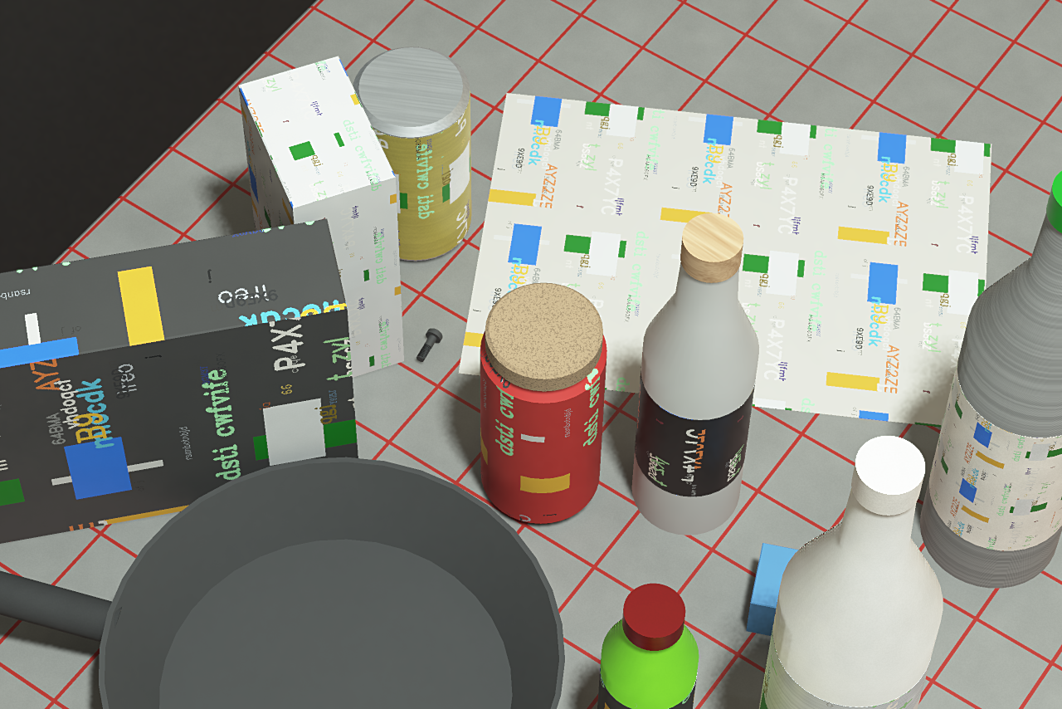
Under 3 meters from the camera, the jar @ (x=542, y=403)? yes
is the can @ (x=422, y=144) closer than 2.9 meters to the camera yes
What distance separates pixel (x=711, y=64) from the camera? roughly 1.72 meters
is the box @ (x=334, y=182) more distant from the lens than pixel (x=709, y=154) no
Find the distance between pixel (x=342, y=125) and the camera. roughly 1.46 meters
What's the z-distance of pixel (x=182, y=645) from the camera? roughly 1.48 meters
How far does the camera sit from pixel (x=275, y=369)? roughly 1.44 meters
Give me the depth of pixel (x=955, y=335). roughly 1.60 meters
